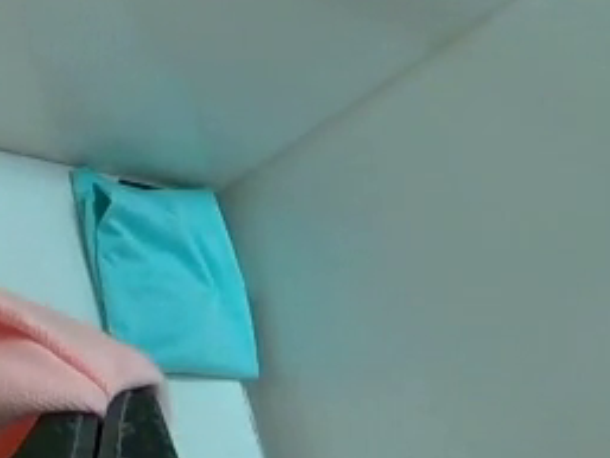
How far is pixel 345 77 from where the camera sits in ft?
3.17

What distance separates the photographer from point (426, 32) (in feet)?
3.07

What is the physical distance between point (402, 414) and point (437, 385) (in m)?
0.05

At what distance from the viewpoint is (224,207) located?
1.12 meters

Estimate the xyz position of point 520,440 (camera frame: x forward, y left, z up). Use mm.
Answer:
(885, -194, -194)

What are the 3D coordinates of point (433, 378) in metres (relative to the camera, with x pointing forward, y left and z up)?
(0.941, -0.123, -0.148)

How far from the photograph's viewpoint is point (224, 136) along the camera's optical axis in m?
1.01

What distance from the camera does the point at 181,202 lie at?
1030mm

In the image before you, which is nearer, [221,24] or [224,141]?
[221,24]

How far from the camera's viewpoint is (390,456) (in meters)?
0.96

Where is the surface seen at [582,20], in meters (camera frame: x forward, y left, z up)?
(0.898, -0.242, 0.184)

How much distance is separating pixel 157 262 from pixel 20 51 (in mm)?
280

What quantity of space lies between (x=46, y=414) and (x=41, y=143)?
32.27 inches

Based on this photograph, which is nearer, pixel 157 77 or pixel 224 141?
pixel 157 77

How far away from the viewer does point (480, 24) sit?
0.95 m

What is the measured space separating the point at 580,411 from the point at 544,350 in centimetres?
6.2

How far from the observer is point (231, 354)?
100.3 cm

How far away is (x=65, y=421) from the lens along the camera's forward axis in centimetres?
11.7

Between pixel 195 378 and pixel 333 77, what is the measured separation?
336 millimetres

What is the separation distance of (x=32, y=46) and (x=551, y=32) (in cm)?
47.2
